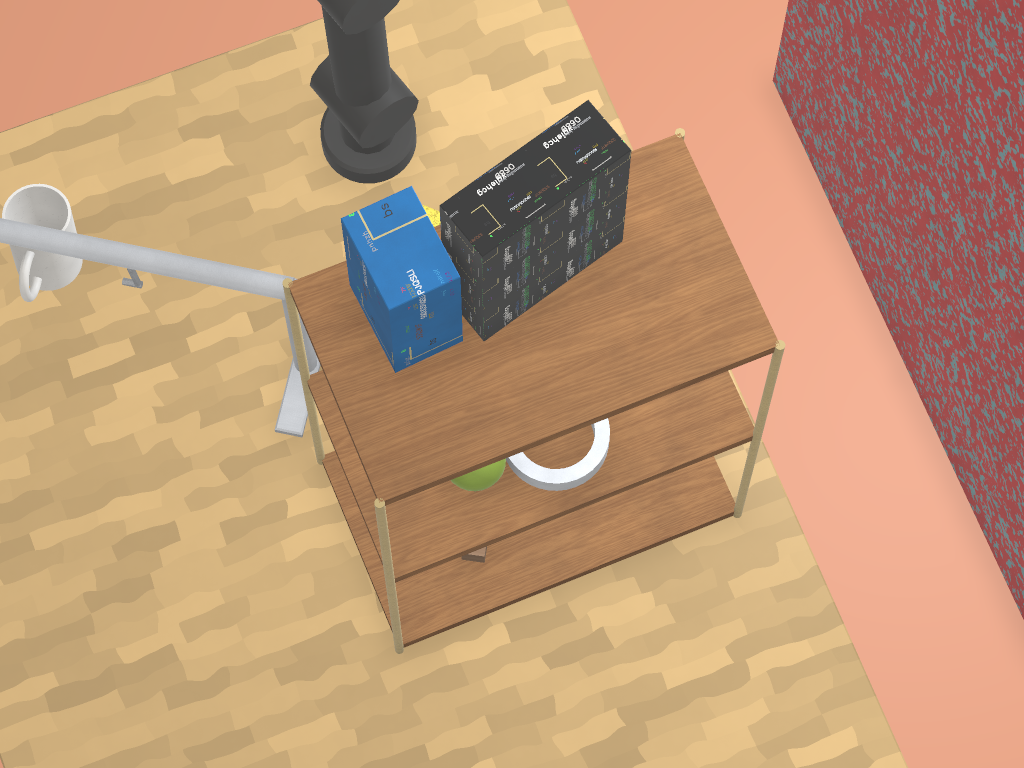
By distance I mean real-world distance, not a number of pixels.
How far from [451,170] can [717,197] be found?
2.620 ft

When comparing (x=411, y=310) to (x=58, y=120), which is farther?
(x=58, y=120)

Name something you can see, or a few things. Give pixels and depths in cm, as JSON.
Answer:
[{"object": "box", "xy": [403, 278], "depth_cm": 254.2}]

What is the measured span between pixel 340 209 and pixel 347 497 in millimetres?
334

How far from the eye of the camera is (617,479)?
2.918 metres

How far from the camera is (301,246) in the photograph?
3.288 m

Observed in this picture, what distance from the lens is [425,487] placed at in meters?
2.657

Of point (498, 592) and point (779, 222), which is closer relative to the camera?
point (498, 592)

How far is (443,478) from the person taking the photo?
2.654 meters

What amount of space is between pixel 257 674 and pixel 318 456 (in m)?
0.238

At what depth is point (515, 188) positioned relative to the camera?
8.260 ft

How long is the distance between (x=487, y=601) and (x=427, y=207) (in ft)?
1.438

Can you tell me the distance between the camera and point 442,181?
3.313m

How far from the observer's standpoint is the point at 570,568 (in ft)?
10.347

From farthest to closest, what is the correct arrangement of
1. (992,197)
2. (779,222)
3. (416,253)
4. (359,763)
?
(779,222) → (992,197) → (359,763) → (416,253)

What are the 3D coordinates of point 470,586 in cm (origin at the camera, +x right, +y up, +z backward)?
(-4.3, -21.1, -314.7)

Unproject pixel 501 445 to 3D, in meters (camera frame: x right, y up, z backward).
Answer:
(-0.009, -0.054, -2.661)

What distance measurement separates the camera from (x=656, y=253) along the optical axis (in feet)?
8.927
